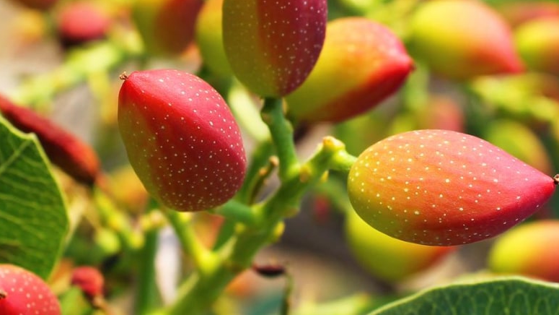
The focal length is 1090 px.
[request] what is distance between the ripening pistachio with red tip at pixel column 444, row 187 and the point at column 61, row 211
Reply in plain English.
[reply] Somewhere around 53 millimetres.
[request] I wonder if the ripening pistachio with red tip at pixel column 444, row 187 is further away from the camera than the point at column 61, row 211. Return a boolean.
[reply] False
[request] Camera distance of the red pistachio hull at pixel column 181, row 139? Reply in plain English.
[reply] I'd say 120 millimetres.
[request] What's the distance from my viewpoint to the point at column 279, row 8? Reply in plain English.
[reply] 129 millimetres, roughly.
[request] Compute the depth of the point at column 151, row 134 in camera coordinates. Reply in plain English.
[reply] It's about 120 millimetres away.
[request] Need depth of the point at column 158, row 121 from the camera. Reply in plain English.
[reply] 119 millimetres.
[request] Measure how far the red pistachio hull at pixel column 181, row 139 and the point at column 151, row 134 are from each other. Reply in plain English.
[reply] Looks like 3 millimetres.
